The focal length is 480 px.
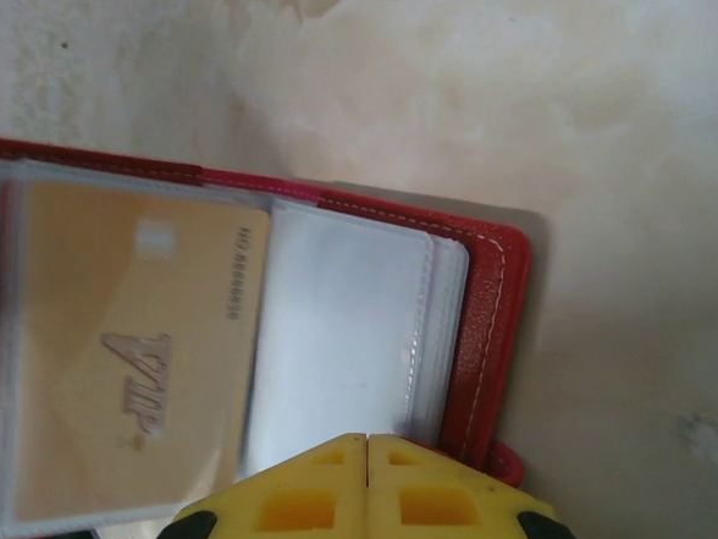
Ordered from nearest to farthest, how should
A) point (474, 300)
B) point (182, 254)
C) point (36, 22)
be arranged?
point (474, 300)
point (182, 254)
point (36, 22)

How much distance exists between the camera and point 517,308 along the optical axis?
0.09 metres

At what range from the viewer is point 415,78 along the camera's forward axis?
0.346ft

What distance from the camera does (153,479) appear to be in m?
0.13

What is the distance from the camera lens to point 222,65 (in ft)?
0.53

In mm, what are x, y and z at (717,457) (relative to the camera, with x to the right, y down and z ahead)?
(53, 28, 69)

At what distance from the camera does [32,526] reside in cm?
11.4

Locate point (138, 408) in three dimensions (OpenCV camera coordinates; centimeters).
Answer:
(-5.6, 3.5, 12.1)

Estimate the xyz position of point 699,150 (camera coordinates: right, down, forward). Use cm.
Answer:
(5.0, -1.7, 7.0)

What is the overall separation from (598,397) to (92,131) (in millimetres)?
272

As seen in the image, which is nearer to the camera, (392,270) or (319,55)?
(392,270)

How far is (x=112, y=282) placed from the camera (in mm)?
111

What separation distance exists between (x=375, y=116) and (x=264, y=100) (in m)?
0.05

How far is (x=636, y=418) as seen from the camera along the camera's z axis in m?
0.08

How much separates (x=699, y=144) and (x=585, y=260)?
24mm

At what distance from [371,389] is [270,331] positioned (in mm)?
37

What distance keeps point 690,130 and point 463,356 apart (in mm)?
54

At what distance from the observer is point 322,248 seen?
0.12 metres

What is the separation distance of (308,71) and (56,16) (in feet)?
0.84

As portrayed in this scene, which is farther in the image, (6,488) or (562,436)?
(6,488)

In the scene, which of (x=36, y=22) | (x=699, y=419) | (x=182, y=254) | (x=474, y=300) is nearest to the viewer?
(x=699, y=419)

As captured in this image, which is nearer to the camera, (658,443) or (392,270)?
(658,443)

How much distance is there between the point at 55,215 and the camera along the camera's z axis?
0.332 feet
